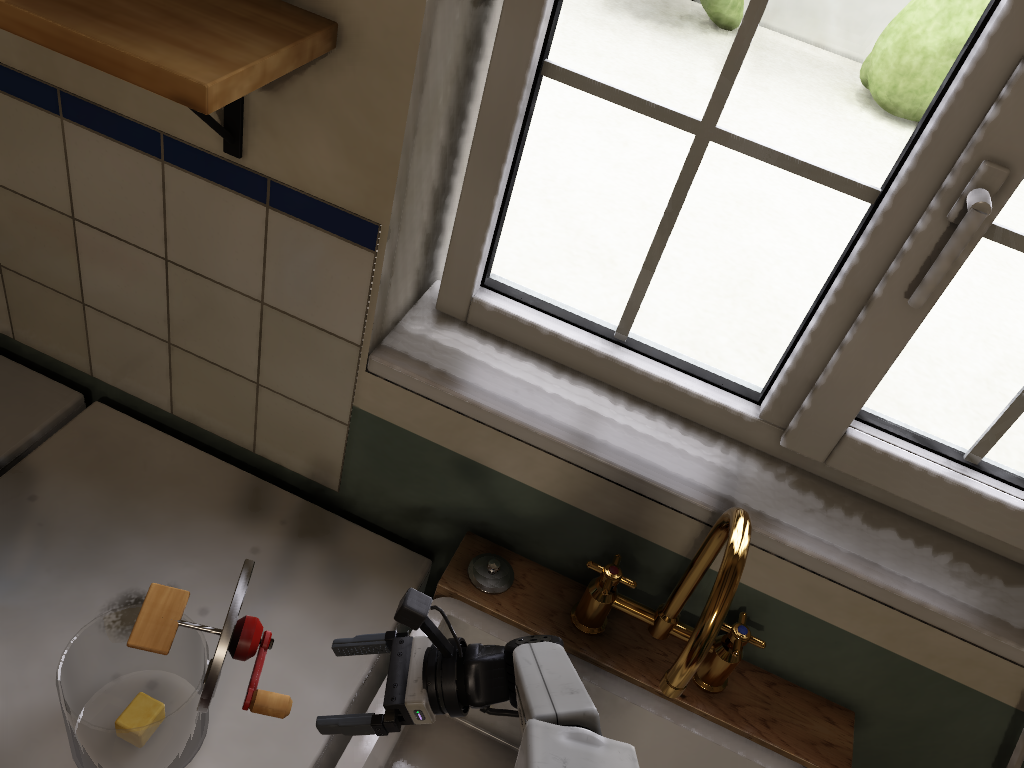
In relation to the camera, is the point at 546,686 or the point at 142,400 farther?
the point at 142,400

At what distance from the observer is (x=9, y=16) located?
2.448 feet

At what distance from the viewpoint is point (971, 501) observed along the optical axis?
1078 mm

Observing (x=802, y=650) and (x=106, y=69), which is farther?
(x=802, y=650)

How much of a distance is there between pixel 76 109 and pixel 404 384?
1.750 feet

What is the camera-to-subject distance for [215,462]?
132.1 centimetres

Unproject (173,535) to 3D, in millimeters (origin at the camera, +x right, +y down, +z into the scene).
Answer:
(-479, 215, 1210)

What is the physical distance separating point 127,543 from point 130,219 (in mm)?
444

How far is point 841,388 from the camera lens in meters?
1.05

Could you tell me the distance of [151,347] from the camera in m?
1.28

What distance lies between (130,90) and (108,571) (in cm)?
62.1

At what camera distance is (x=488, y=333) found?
122.8cm

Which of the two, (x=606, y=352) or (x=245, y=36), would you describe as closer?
(x=245, y=36)

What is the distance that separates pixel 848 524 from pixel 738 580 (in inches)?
12.98

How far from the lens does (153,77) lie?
72.8 centimetres

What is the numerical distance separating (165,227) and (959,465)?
1.08 meters

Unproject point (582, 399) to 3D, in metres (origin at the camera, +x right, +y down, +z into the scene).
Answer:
(0.097, 0.021, 1.170)

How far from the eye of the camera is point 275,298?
113.2 centimetres

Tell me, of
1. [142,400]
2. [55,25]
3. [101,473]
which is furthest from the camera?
[142,400]

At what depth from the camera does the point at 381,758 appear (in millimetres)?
1144

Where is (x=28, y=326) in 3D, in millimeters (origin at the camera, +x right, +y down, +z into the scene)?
(-770, -92, 1361)

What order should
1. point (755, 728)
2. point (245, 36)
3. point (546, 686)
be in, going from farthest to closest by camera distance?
point (755, 728) → point (245, 36) → point (546, 686)

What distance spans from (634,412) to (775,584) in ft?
0.95
